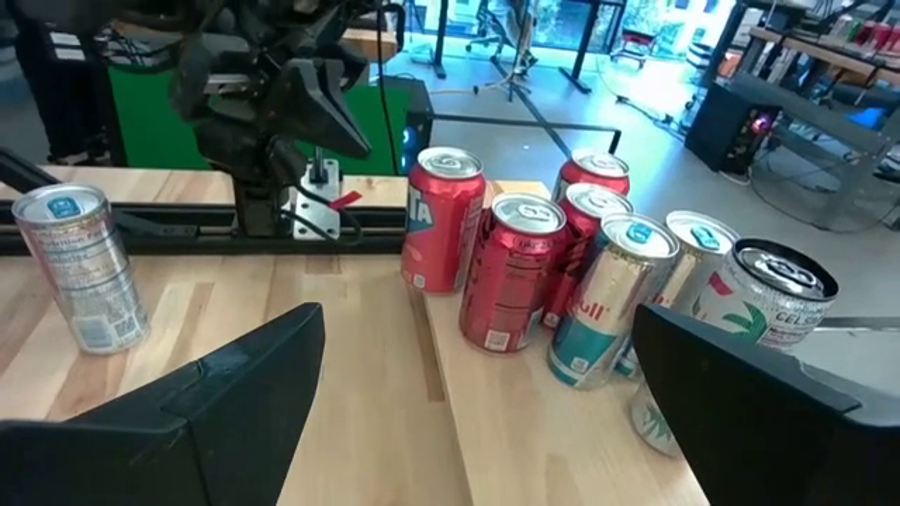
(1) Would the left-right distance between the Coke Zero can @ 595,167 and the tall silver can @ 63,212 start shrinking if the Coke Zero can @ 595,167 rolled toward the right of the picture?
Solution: no
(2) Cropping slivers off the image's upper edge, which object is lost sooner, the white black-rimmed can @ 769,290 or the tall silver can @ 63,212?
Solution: the tall silver can
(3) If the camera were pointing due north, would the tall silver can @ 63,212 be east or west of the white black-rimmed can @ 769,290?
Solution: west
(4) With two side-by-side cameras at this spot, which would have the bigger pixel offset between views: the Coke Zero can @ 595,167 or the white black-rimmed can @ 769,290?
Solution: the white black-rimmed can
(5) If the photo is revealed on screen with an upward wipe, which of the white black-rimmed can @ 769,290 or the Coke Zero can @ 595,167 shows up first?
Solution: the white black-rimmed can
